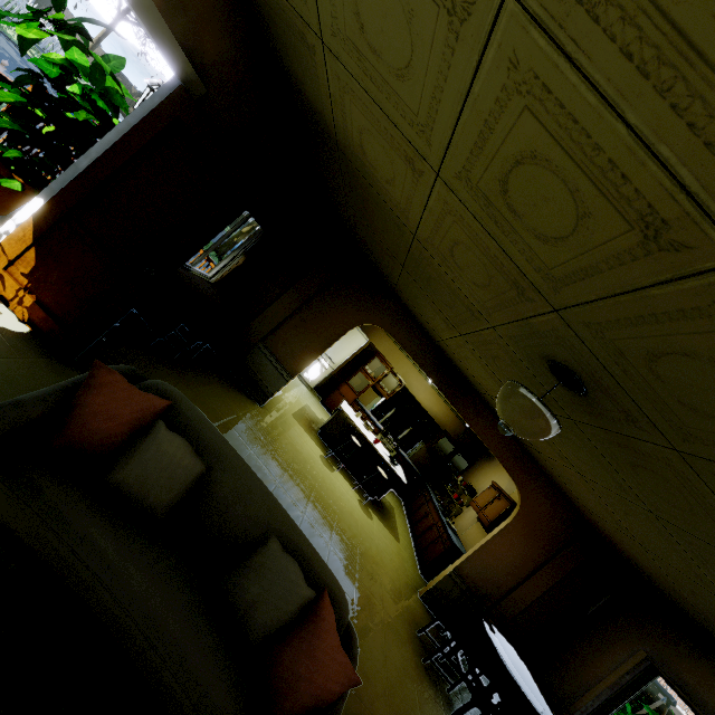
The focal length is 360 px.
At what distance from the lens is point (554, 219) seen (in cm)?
148

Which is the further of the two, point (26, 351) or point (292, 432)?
point (292, 432)

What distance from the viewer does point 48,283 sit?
275 centimetres

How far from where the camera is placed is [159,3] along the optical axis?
2160 mm

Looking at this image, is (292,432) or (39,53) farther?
(39,53)

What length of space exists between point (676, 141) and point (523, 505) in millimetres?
5924

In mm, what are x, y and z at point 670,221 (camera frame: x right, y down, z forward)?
(943, -409, 1076)

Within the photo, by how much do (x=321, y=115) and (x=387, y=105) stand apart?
1.15m

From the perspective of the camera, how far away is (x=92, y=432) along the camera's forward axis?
1.64 m

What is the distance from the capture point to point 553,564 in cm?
567

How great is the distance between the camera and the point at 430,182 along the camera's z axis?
213cm

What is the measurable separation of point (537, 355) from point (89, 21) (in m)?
4.45

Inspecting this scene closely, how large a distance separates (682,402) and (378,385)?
8774mm

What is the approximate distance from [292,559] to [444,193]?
7.26 feet

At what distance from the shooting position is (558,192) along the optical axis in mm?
1363

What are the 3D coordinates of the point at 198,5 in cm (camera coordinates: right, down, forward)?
(-103, -228, 231)

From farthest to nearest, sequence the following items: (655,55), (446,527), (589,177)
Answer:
(446,527)
(589,177)
(655,55)

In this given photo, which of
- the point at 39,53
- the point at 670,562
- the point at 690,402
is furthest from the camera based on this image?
the point at 39,53

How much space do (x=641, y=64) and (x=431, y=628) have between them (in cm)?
644

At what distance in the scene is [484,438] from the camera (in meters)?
5.75

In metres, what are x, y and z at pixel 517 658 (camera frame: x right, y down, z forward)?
(2.20, 4.13, 4.90)

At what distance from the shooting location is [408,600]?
5262 mm

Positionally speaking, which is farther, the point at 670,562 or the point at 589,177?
the point at 670,562
